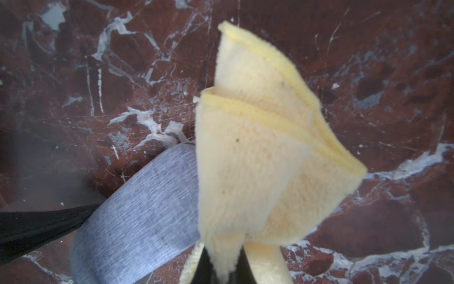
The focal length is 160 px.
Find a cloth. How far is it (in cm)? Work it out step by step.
Location: (139, 230)
Edges: (117, 190), (169, 260)
Apparent size = sqrt((169 - 117)**2 + (260 - 190)**2) = 87 px
Physical size ~ 5.9 cm
Depth = focal length * physical size / apparent size = 160 * 5.9 / 87 = 10.9 cm
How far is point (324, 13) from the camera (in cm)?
10.1
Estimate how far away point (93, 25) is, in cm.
11.7
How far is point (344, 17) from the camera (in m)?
0.10
